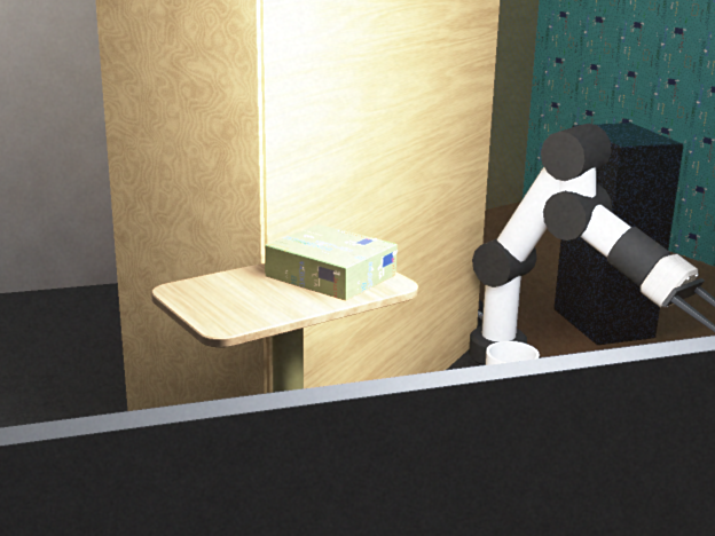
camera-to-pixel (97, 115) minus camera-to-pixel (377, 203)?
46.0 centimeters

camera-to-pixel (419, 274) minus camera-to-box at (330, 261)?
44.6 centimeters

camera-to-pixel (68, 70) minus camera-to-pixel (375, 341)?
36.0 centimeters

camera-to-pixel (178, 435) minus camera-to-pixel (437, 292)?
-67.1 centimeters

